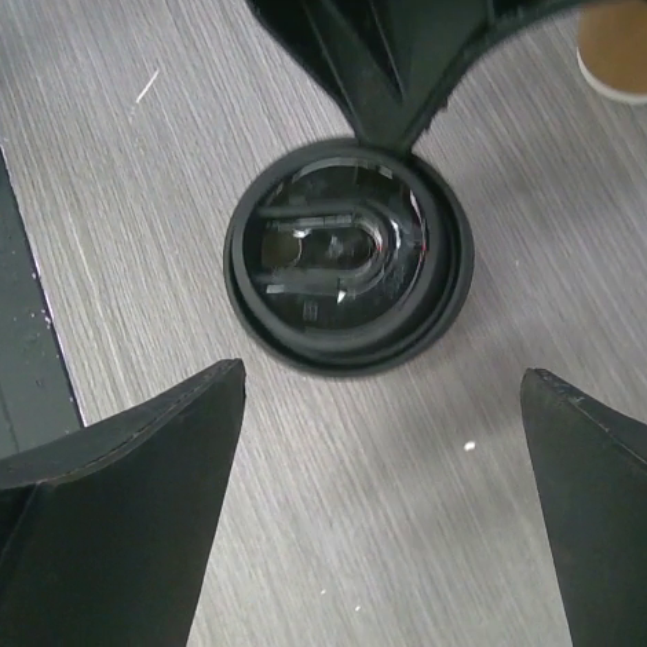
1. How far are you from the kraft-brown coffee cup at (643, 48)? Measure from the fingertips.
Options: 3.7 in | 7.6 in | 5.3 in
7.6 in
